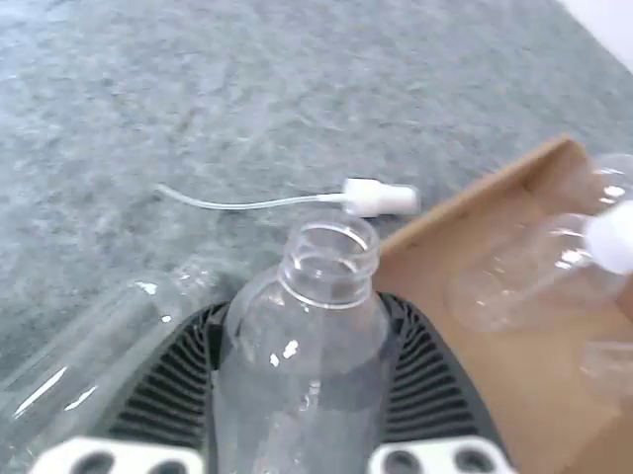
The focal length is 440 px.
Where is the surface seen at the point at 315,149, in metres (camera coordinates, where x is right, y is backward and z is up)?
(-0.006, -0.285, 0.057)

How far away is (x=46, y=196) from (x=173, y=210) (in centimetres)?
6.6

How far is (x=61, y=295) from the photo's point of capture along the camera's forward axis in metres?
0.227

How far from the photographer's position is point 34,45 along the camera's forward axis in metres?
0.275

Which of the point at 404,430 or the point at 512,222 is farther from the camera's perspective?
the point at 512,222

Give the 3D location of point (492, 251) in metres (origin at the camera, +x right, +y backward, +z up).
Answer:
(0.112, -0.299, -0.009)

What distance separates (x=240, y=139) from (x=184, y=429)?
21.6cm

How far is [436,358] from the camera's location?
10.4 centimetres

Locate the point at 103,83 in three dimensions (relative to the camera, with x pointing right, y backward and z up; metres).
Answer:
(-0.136, -0.274, 0.095)

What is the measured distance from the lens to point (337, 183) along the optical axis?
0.919ft

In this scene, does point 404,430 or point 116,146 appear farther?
point 116,146

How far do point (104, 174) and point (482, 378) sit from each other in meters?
0.249

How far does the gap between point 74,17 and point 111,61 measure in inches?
1.65

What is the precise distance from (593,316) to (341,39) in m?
0.258

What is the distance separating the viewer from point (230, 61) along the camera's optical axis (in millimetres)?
296

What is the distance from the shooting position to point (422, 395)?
0.307 ft

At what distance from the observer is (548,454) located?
0.255 metres

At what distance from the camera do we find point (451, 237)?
299 millimetres

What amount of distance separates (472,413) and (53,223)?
23.4 centimetres

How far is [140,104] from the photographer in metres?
0.274

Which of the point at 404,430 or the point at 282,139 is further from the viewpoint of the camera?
the point at 282,139
